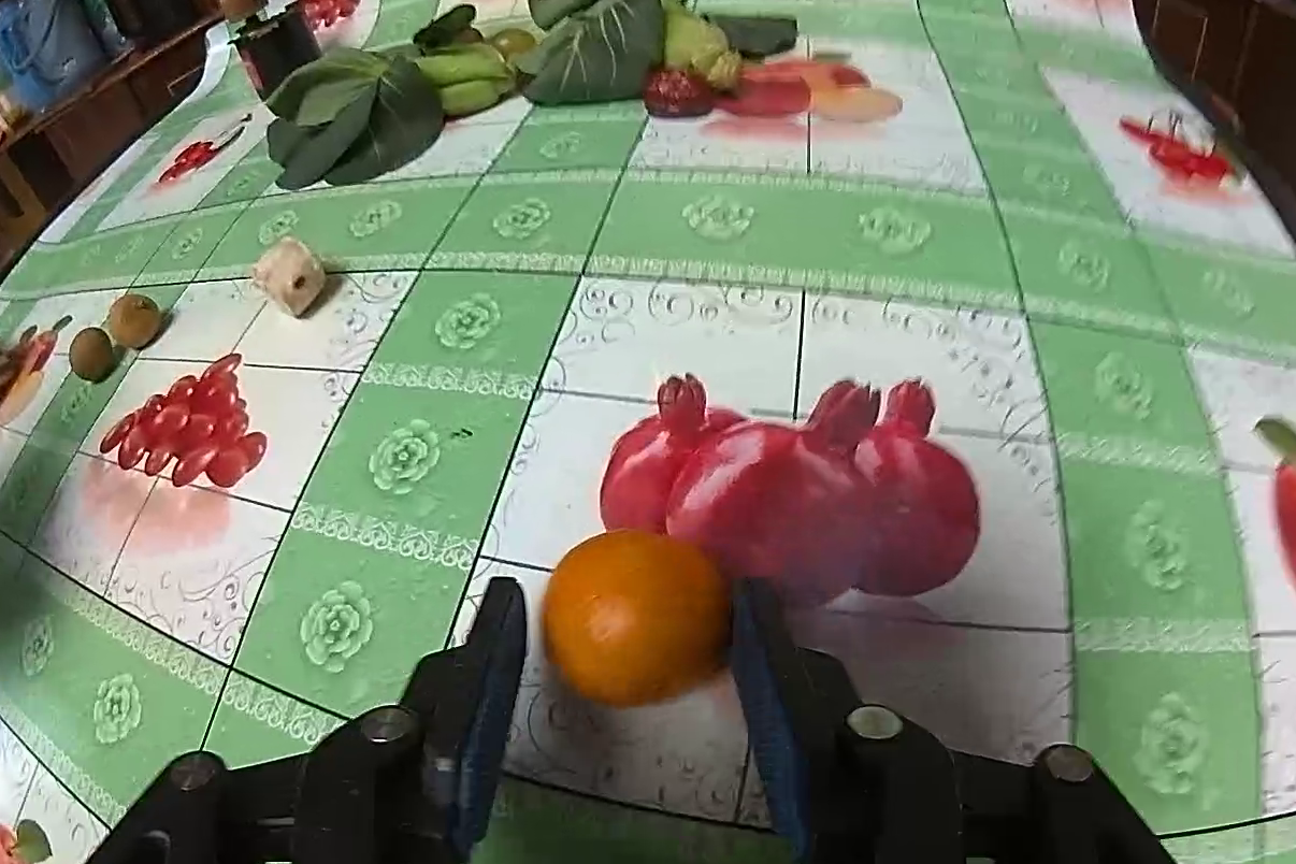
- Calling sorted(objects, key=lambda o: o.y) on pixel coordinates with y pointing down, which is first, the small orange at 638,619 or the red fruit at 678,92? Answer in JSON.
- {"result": "the red fruit"}
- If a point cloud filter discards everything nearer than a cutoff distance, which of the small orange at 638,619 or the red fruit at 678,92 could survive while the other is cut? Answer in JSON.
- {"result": "the red fruit"}
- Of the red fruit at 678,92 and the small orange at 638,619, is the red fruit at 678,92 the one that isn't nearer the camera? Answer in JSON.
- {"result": "yes"}
